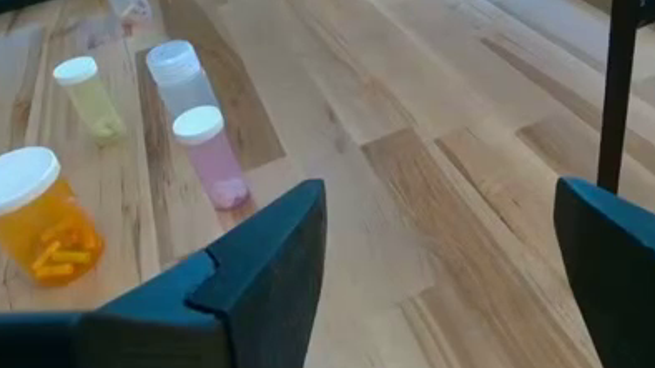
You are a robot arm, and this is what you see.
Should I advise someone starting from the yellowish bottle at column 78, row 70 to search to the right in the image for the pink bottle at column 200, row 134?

Yes

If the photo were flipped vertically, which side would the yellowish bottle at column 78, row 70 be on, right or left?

Left

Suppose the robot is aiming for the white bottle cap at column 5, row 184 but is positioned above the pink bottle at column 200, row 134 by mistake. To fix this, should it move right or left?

Left

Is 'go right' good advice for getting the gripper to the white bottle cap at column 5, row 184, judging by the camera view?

No

